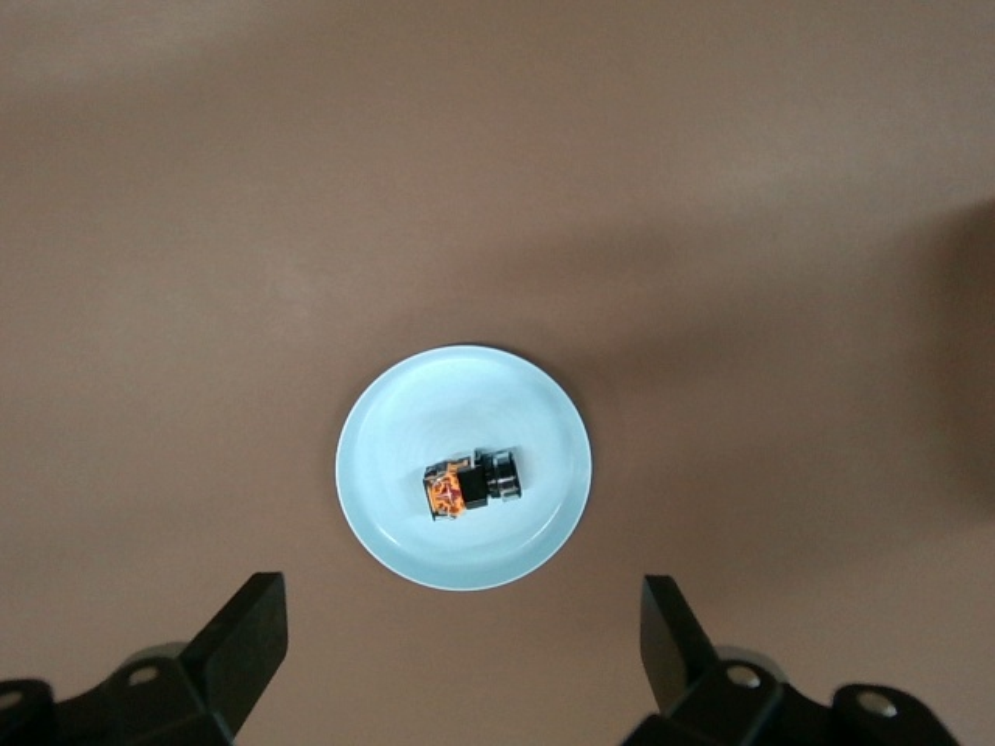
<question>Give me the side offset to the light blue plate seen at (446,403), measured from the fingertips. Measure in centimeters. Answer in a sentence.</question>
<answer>Taken left-right from the claw, the light blue plate seen at (446,403) is located 3.0cm to the left.</answer>
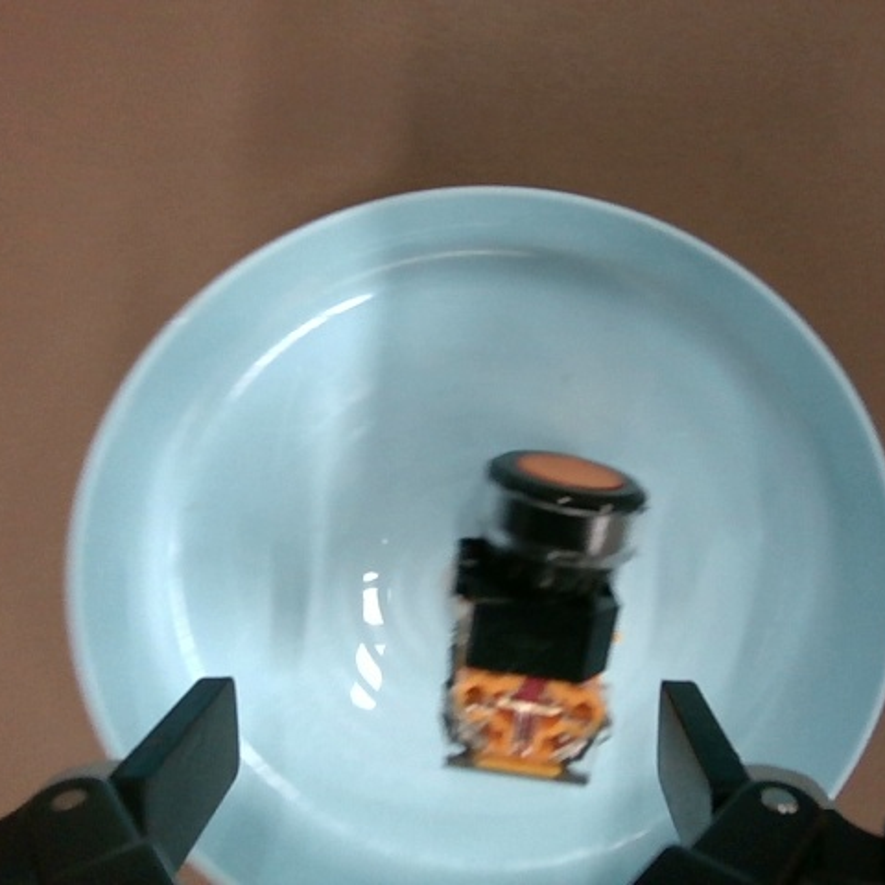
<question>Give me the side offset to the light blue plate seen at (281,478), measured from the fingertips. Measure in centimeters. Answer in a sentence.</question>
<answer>Taken left-right from the claw, the light blue plate seen at (281,478) is located 3.9cm to the left.</answer>
